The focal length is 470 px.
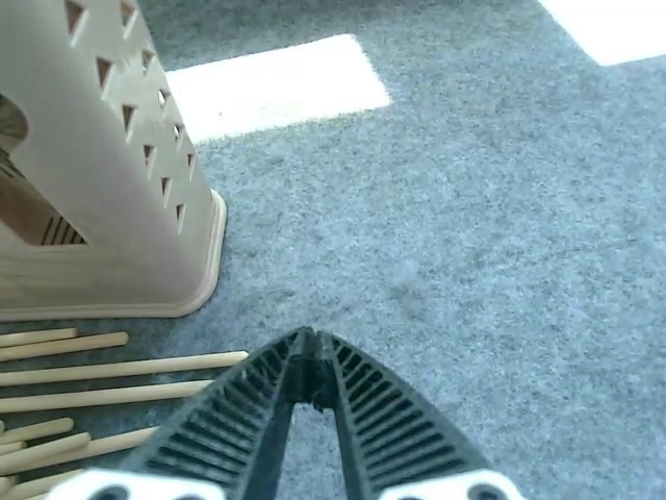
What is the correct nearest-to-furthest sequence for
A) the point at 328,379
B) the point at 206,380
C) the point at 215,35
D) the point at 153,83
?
the point at 328,379, the point at 153,83, the point at 206,380, the point at 215,35

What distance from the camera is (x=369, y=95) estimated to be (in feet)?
0.941

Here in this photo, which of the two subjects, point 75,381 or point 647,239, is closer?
point 75,381

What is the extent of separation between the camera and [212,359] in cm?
19.5

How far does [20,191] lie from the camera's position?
0.482ft

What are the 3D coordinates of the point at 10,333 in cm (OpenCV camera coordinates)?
(-14.9, 3.7, 20.9)

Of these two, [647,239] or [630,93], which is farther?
[630,93]

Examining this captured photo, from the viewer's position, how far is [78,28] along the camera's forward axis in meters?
0.114

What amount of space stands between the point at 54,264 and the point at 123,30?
8.9 cm

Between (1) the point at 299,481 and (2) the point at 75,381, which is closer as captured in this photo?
(1) the point at 299,481

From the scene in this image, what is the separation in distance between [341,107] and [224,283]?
0.131m

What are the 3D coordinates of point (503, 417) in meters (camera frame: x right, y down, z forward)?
(0.062, 0.065, 0.184)

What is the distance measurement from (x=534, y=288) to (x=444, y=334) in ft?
0.159

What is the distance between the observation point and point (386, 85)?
292 millimetres

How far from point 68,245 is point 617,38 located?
34.5 cm

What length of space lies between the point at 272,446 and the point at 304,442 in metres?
0.092

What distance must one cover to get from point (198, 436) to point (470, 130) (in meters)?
0.232

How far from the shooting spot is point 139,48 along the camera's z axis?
5.90 inches

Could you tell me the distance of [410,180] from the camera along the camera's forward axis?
0.250 m

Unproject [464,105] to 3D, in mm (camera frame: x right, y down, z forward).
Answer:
(71, -86, 280)

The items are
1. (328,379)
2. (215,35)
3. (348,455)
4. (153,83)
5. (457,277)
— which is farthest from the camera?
(215,35)

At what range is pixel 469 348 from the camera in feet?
0.653

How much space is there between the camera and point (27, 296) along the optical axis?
197mm
